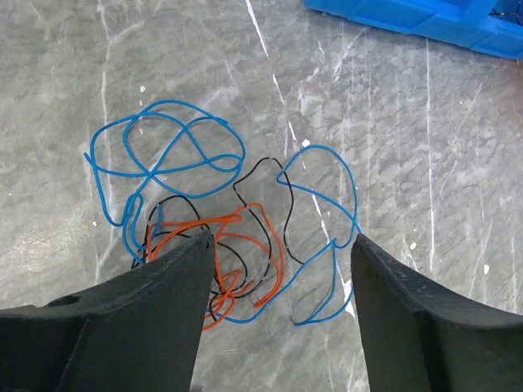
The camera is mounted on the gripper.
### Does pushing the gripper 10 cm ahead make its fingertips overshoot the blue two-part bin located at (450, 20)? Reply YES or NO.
NO

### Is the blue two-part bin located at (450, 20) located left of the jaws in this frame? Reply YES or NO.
NO

